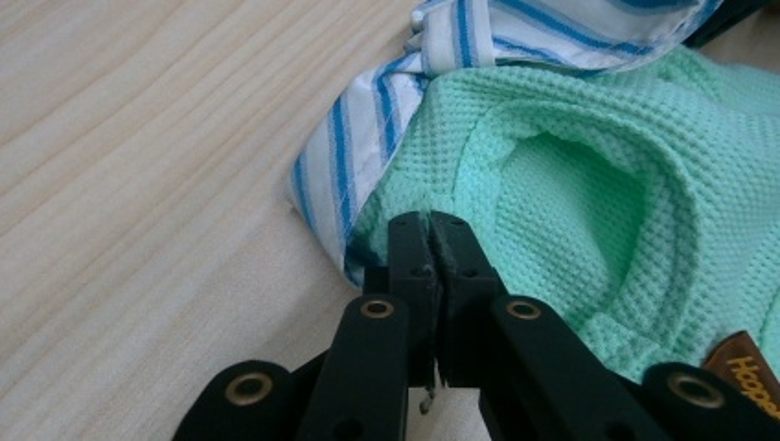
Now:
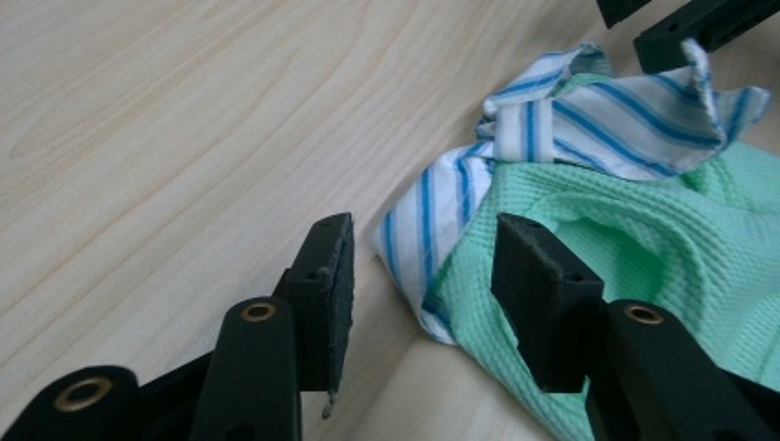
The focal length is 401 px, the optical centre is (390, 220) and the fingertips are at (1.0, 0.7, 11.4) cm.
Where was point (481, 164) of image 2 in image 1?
[407, 81]
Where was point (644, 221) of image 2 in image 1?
[611, 131]
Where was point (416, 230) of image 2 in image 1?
[329, 171]
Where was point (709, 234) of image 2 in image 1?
[695, 136]
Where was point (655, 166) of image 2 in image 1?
[623, 46]
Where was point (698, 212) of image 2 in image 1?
[678, 110]
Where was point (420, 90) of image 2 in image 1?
[362, 9]
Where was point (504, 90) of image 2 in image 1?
out of view
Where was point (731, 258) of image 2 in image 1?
[723, 165]
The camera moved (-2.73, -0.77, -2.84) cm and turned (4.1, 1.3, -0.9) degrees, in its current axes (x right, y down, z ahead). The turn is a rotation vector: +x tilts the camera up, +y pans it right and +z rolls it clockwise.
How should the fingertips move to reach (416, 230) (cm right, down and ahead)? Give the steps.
In image 1: (329, 171)
Lens distortion: small
Without the rotation = (329, 171) rotated by (-4.1, -1.3, 0.9) degrees = (321, 199)
Disparity in x = 321 - 416 = -95 px
Pixels from centre = 321 - 390 = -69 px
Depth = (focal length * move right - pixels from centre * move ahead) / disparity = (401 * (-2.73) - (-69) * (-2.84)) / (-95) = (-1094.73 - 195.96) / (-95) = -1290.69 / (-95) = 13.6 cm
Right of the camera = (x - centre x) * depth / focal length = (416 - 390) * 13.6 / 401 = 0.9 cm
Down from the camera = (y - centre y) * depth / focal length = (230 - 220) * 13.6 / 401 = 0.3 cm
From the fingertips = (right, down, depth) - fingertips = (0.9, 0.3, 13.6) - (1.0, 0.7, 11.4) = (-0.1, -0.4, 2.2) cm
Would closing now pinch that exact spot? no
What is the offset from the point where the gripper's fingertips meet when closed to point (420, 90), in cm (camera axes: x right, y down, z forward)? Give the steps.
In image 1: (362, 9)
Lens distortion: small
Without the rotation = (362, 9) rotated by (-4.1, -1.3, 0.9) degrees = (357, 44)
Disparity in x = 357 - 420 = -63 px
Pixels from centre = 357 - 390 = -33 px
Depth = (focal length * move right - pixels from centre * move ahead) / disparity = (401 * (-2.73) - (-33) * (-2.84)) / (-63) = (-1094.73 - 93.72) / (-63) = -1188.45 / (-63) = 18.9 cm
Right of the camera = (x - centre x) * depth / focal length = (420 - 390) * 18.9 / 401 = 1.4 cm
Down from the camera = (y - centre y) * depth / focal length = (90 - 220) * 18.9 / 401 = -6.1 cm
From the fingertips = (right, down, depth) - fingertips = (1.4, -6.1, 18.9) - (1.0, 0.7, 11.4) = (0.4, -6.8, 7.5) cm
Would closing now pinch that exact spot? no
